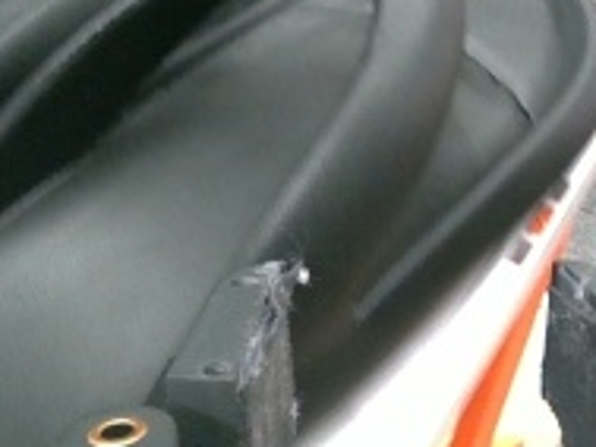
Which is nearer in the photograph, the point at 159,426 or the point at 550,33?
the point at 159,426

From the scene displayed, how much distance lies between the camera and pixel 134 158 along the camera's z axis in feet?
0.597

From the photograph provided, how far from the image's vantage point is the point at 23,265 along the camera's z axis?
0.536 feet

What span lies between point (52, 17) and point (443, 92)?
104 mm

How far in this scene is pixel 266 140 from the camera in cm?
18.3

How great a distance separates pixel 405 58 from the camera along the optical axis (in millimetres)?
156

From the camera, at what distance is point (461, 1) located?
0.580 ft

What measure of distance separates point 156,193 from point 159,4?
54 mm

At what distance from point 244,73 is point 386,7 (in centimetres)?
4.9

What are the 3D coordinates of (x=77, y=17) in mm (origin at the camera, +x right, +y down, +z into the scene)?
(-57, -54, 190)

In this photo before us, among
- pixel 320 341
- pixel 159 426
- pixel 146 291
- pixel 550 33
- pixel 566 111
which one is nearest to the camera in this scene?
pixel 159 426

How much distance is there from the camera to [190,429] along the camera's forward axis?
72 mm

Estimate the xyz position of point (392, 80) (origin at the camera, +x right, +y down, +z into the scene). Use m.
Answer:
(0.021, -0.031, 0.152)

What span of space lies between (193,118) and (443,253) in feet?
0.257

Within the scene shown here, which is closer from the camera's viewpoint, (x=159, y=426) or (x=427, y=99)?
(x=159, y=426)

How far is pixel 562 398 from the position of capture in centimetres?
9.4

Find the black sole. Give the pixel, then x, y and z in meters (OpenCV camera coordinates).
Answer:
(89, 265), at (-0.047, 0.010, 0.161)

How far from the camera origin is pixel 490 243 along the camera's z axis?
16.2 cm
